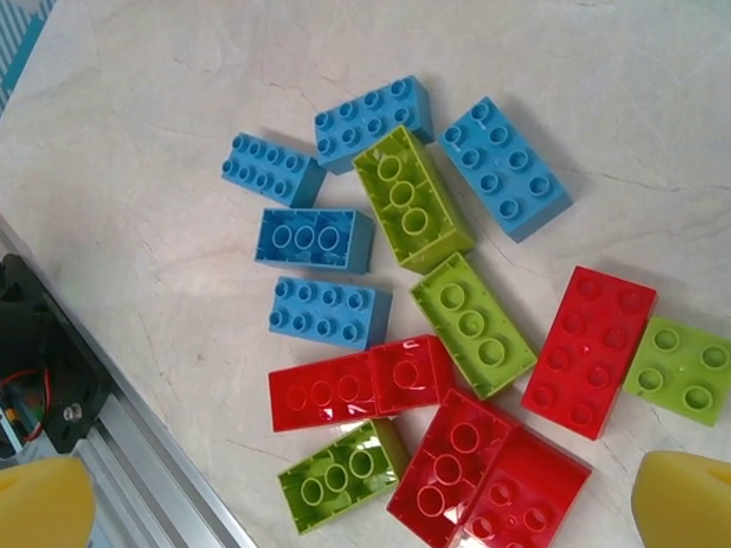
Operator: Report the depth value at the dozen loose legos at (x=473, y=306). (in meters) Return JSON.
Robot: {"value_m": 0.258}
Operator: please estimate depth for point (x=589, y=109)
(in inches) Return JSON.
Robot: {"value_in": 10.1}
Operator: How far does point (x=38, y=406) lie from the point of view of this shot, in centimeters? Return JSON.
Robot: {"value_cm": 41.3}
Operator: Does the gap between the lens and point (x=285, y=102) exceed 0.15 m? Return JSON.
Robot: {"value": true}
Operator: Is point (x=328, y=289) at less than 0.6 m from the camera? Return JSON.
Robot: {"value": true}
